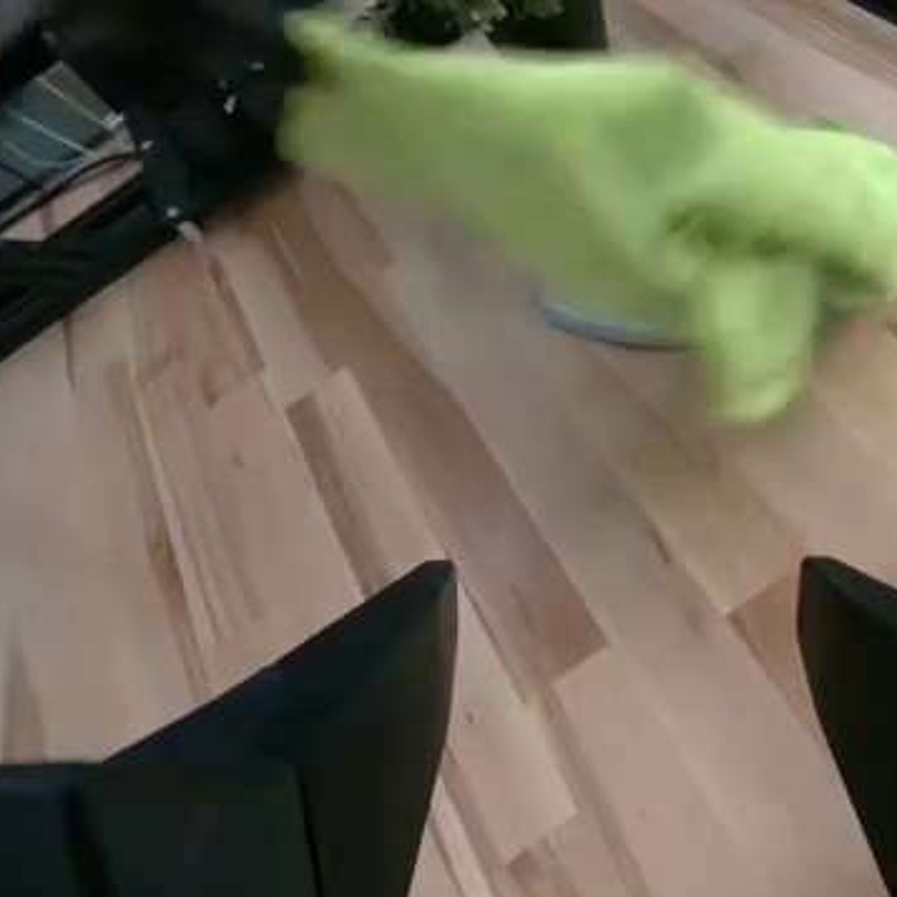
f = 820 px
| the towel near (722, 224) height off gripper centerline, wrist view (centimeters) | up by 3.2 |
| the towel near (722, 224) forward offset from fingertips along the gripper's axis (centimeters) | 19.4 |
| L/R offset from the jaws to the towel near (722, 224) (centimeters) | right by 4.5 |
